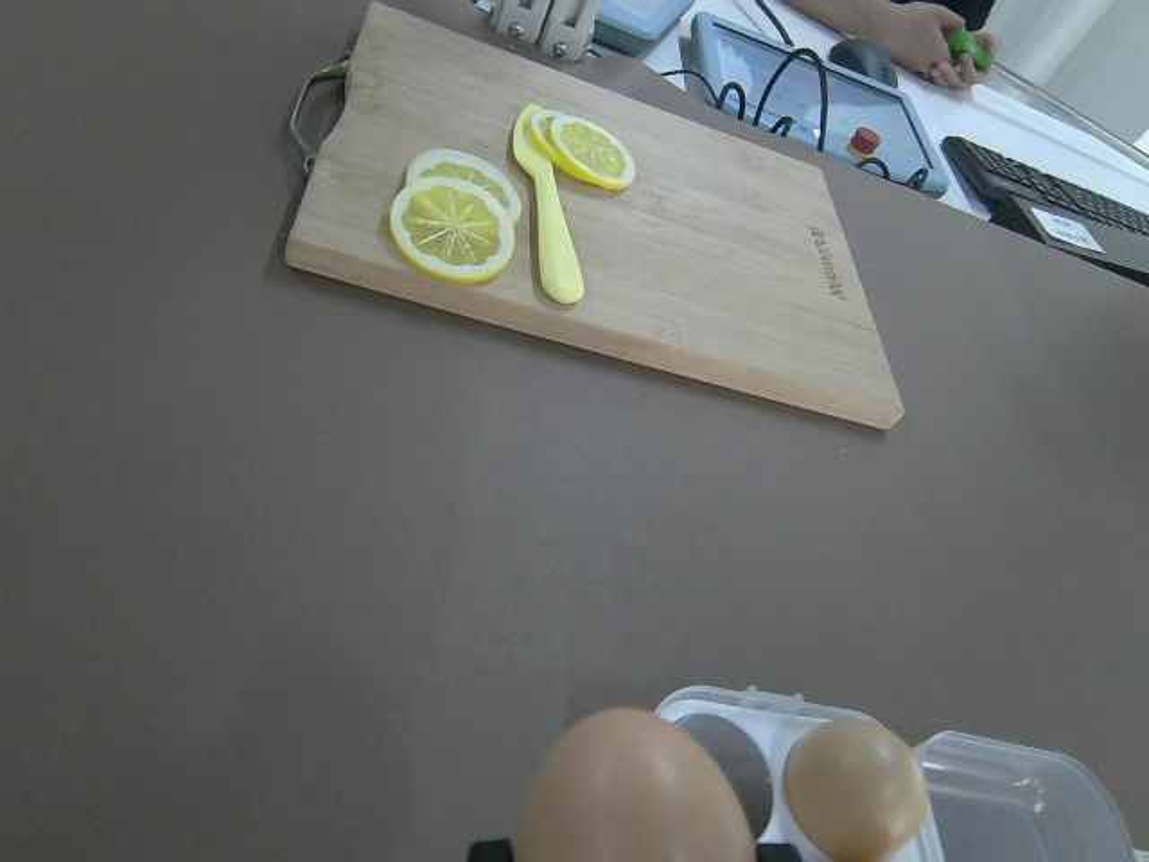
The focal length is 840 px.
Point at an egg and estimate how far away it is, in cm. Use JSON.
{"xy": [623, 791], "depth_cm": 15.6}
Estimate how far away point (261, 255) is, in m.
0.37
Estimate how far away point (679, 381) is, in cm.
42.8
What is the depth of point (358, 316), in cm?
37.3
